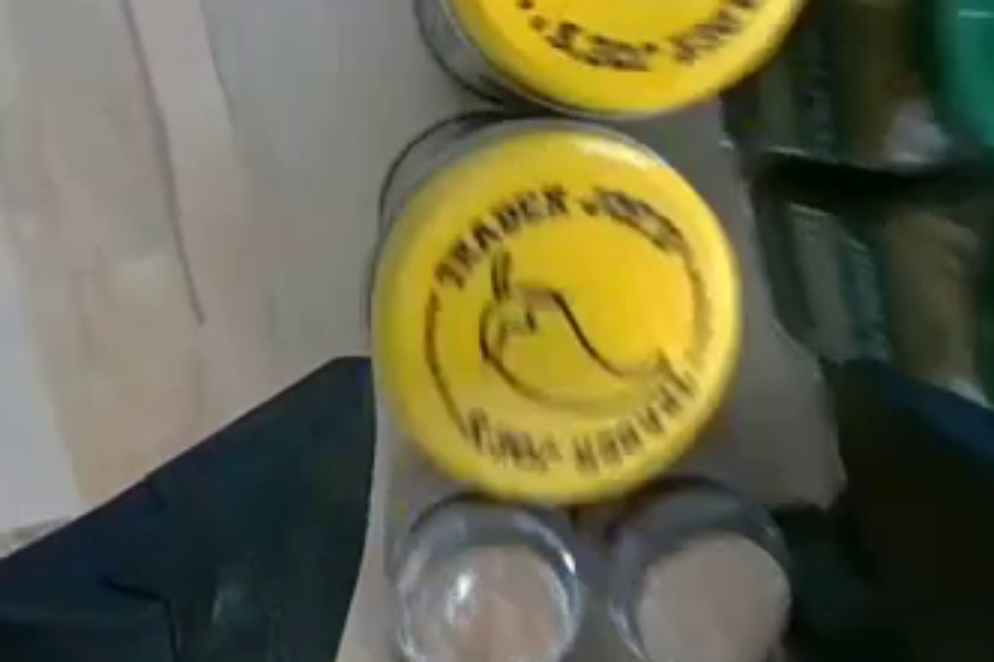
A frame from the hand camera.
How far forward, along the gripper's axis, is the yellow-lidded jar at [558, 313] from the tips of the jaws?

15 millimetres

